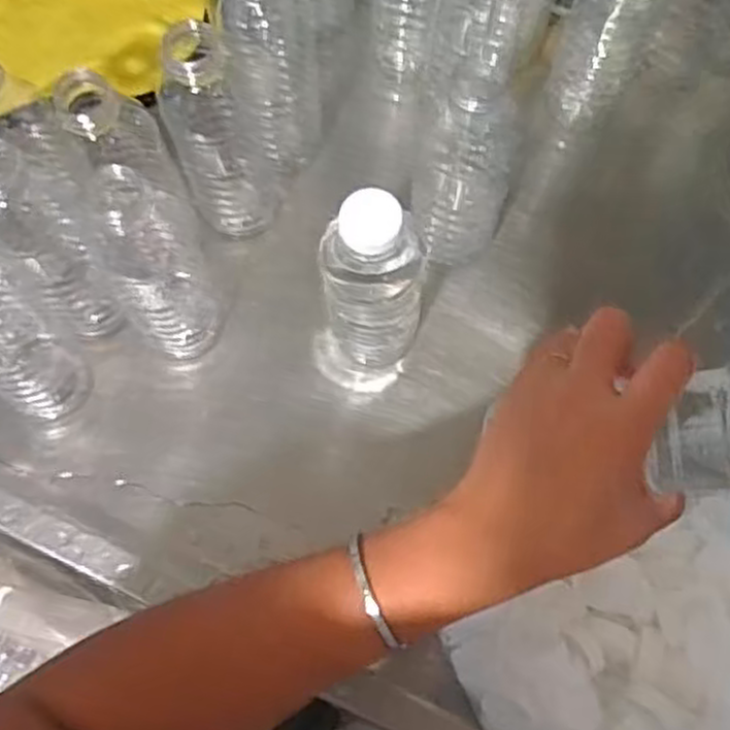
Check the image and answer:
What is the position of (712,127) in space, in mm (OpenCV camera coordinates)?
(290, -198, 675)

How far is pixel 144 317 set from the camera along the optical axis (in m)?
0.534

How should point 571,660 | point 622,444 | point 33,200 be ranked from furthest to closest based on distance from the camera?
point 33,200, point 571,660, point 622,444

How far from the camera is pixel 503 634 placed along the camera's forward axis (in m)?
0.434

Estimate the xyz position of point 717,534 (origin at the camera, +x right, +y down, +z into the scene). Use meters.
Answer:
(0.201, 0.097, 0.458)

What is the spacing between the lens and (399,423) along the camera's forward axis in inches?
21.42

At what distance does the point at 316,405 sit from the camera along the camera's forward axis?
1.772 feet

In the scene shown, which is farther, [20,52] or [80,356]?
[20,52]

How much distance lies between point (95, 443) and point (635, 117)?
52.8cm

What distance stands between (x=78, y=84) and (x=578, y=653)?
0.397 meters

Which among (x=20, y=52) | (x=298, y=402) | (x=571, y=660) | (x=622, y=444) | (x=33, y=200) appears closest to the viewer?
(x=622, y=444)

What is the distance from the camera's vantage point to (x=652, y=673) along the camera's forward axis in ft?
1.406

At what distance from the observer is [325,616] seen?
347mm

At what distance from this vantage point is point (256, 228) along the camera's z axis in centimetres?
58.8

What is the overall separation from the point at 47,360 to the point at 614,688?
403 mm

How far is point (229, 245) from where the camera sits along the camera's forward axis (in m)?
0.572

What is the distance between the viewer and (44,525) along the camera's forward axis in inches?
19.57

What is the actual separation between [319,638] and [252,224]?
0.329 meters

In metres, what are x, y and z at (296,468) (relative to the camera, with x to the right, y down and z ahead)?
(-0.045, 0.068, 0.530)

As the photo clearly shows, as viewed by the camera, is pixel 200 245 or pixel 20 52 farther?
pixel 20 52

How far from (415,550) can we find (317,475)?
0.600ft

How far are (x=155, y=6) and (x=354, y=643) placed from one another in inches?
20.49

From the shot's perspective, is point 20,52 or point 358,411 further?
point 20,52
